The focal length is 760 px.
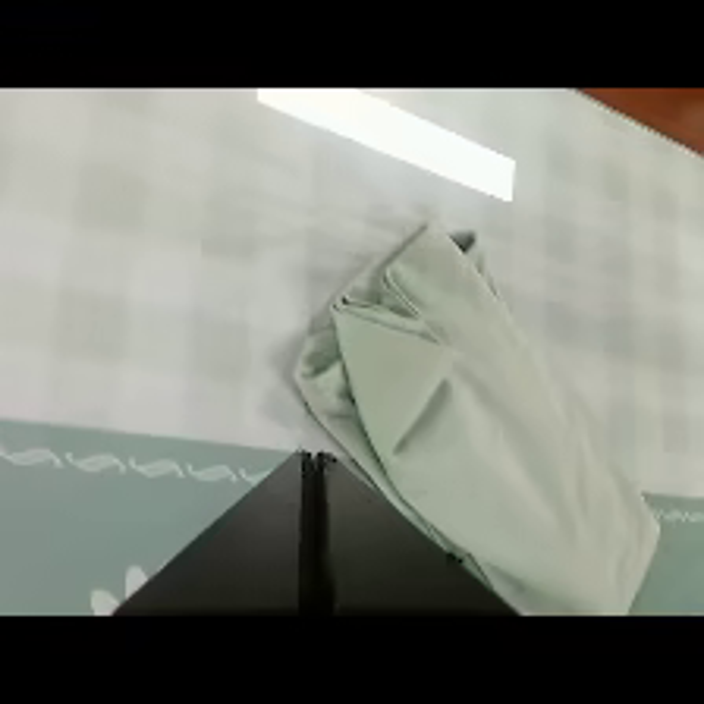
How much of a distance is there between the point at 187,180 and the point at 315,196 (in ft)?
0.32

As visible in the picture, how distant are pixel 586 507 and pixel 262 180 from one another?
0.37m

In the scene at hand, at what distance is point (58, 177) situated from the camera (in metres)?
0.43

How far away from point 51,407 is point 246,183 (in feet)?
0.64

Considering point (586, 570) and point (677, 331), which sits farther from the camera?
point (677, 331)

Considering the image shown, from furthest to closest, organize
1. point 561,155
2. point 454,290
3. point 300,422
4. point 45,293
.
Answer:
point 561,155 > point 454,290 > point 300,422 > point 45,293

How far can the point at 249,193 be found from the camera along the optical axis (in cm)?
50.1

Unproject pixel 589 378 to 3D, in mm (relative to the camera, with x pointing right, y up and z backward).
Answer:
(227, -13, -655)

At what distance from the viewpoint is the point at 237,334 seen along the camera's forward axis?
478 millimetres

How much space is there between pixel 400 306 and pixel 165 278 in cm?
18.0

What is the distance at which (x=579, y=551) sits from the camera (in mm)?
611

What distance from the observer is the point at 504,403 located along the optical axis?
0.59 metres

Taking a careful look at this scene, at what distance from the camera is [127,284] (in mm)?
444

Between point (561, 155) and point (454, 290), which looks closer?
point (454, 290)

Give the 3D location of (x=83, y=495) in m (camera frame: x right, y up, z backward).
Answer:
(-0.133, -0.071, -0.409)

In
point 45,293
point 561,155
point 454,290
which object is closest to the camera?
point 45,293

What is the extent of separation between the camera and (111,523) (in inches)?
16.31

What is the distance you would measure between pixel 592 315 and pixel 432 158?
0.21 metres

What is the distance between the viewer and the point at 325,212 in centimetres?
53.3

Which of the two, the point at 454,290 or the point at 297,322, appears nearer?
the point at 297,322

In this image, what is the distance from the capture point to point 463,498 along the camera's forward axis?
555mm

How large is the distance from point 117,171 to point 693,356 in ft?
1.90

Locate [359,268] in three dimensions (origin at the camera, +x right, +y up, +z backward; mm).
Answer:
(23, 68, -541)
